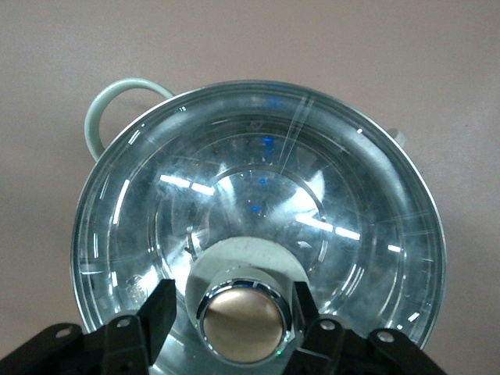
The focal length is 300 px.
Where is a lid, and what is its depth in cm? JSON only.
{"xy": [273, 162], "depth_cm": 21.3}
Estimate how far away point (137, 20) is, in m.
0.308
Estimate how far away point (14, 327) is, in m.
0.364
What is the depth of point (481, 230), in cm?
30.9
